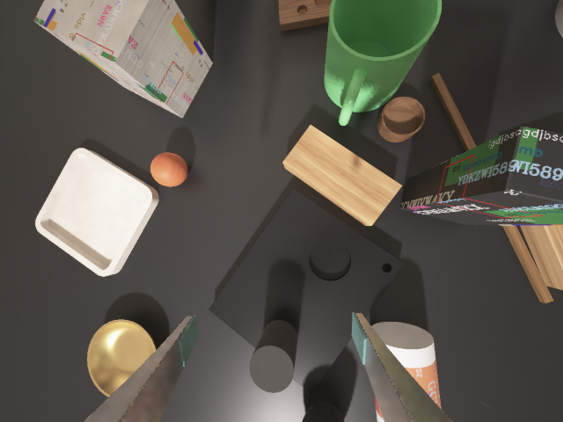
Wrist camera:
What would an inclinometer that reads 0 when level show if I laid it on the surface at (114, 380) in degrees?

Approximately 44°

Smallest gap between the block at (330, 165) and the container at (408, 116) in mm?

Approximately 42 millimeters

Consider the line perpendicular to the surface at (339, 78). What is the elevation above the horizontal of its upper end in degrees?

Approximately 0°

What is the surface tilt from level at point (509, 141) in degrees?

Approximately 90°

